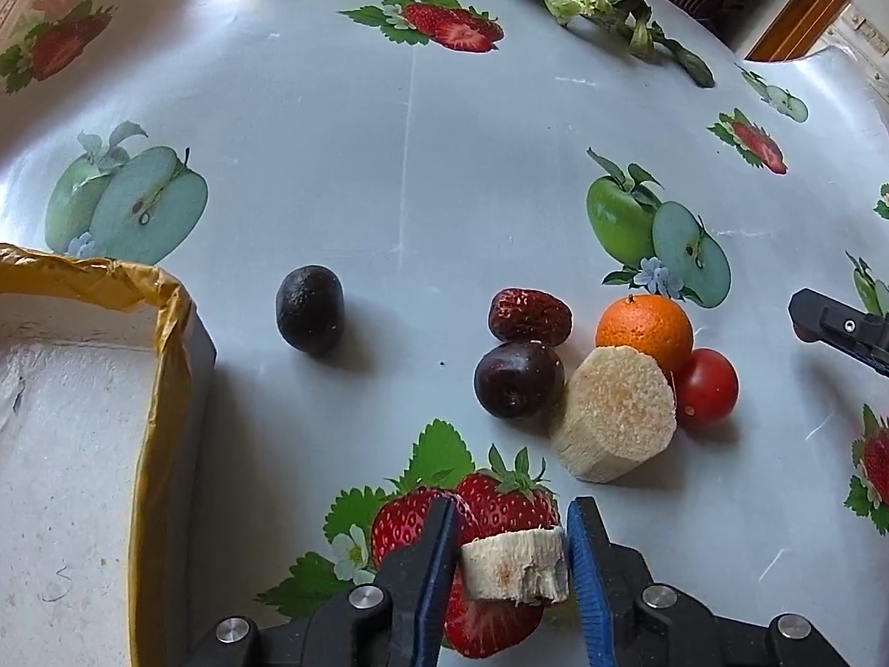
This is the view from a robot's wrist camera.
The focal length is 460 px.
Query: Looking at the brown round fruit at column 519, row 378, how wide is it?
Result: around 3 centimetres
